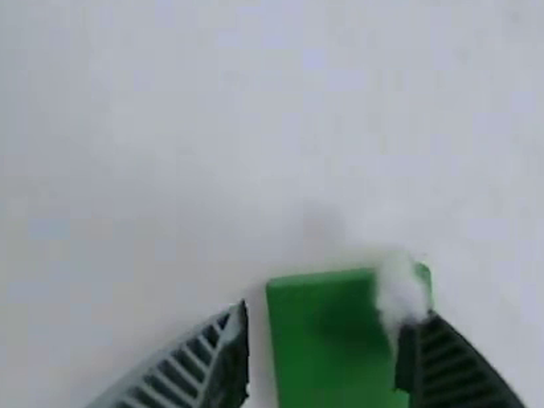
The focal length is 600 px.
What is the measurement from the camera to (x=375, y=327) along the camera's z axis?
12.5 centimetres

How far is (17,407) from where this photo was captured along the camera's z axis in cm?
14.1

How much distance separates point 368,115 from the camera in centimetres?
13.4

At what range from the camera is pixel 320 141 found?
0.441 feet

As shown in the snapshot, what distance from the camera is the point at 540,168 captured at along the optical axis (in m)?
0.13

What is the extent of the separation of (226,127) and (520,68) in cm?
6.6

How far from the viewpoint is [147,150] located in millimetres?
138

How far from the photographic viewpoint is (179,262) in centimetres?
13.8

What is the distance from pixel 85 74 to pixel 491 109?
0.09 meters

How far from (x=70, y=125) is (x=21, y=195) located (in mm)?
20

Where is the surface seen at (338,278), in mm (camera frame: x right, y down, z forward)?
(14, 16, 125)

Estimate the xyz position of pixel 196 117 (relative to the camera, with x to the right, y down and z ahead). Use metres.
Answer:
(-0.017, -0.020, 0.137)

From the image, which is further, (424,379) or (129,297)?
(129,297)

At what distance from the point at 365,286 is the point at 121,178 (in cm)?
6.1

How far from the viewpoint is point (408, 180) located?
13.3cm

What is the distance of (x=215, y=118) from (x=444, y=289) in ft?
0.21

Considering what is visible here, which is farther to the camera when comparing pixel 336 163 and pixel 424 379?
pixel 336 163

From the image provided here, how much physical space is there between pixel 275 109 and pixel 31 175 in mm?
59

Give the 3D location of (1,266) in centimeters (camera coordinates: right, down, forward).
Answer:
(-6.3, 1.5, 14.1)

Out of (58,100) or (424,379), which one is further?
(58,100)

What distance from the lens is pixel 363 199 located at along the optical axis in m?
0.13
